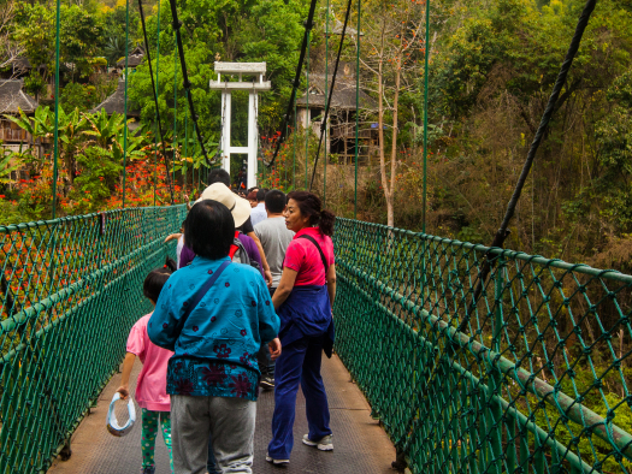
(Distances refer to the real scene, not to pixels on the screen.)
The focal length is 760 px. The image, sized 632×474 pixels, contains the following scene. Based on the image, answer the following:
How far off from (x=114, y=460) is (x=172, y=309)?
3.46 feet

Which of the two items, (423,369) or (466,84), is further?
(466,84)

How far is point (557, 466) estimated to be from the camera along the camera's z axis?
1.49m

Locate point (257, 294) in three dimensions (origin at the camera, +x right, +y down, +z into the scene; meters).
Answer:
(-0.15, 0.15, 1.97)

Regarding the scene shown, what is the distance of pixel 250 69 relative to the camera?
43.9 ft

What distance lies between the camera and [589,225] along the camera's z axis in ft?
44.0

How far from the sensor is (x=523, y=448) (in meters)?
1.68

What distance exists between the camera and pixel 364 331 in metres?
3.69

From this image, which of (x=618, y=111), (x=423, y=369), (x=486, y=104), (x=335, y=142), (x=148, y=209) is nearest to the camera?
(x=423, y=369)

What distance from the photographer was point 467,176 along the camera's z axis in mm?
16152

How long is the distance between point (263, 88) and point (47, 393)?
12.0 meters

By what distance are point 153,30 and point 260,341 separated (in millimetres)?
19701

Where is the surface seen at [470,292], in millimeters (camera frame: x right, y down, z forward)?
(406, 146, 2069)

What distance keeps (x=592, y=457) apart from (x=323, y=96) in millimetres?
18657

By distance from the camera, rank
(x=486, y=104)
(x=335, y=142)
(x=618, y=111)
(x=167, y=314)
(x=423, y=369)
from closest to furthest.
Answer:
(x=167, y=314)
(x=423, y=369)
(x=618, y=111)
(x=486, y=104)
(x=335, y=142)

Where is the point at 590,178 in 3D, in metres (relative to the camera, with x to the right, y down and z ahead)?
(4.74, -1.03, 13.59)

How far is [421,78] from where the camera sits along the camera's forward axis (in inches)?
674

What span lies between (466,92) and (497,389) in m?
14.0

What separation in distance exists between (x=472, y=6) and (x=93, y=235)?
57.8 ft

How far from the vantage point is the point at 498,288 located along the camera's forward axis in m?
1.88

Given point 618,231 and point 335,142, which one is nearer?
point 618,231

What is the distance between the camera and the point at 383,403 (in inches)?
125

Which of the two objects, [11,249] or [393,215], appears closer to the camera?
[11,249]
